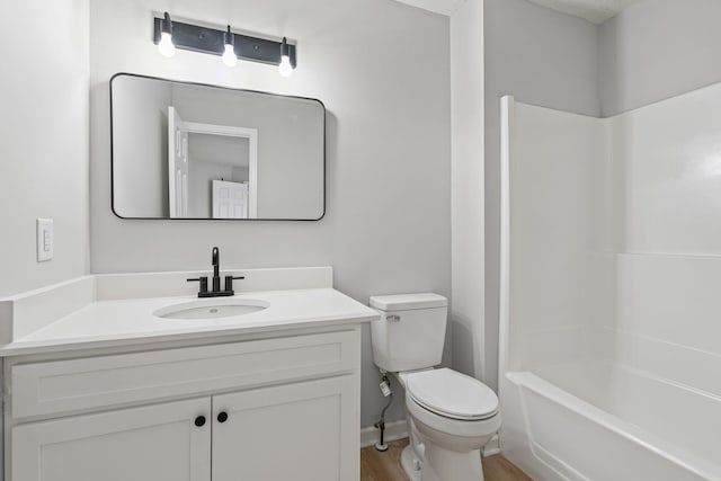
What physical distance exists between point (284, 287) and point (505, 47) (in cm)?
169

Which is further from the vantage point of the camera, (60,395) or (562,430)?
(562,430)

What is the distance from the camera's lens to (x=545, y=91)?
203 cm

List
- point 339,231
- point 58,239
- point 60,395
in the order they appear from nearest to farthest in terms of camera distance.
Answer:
1. point 60,395
2. point 58,239
3. point 339,231

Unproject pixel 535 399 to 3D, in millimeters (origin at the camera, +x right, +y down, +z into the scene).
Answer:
(798, 724, 1648)

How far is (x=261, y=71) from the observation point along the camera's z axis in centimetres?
171

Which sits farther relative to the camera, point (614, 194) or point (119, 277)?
point (614, 194)

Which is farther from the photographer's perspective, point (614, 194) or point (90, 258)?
point (614, 194)

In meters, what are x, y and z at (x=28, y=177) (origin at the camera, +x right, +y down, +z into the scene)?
(-0.96, -0.18, 1.04)

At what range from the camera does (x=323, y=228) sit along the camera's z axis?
183 centimetres

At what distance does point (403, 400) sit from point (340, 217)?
1.06m

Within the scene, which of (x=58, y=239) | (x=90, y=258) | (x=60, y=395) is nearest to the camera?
(x=60, y=395)

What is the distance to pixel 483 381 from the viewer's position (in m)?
1.88

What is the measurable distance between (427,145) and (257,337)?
142 cm

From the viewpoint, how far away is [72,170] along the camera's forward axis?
1316mm

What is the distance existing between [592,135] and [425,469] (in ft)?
6.57

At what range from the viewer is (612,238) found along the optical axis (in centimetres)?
211

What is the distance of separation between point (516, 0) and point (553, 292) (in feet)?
5.23

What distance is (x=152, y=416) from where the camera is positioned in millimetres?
1026

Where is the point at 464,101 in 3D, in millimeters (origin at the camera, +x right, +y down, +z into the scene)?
(574, -763, 1993)

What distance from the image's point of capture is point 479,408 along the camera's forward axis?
1.37m

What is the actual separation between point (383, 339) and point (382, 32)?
5.28ft

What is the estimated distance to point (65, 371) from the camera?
3.10 feet
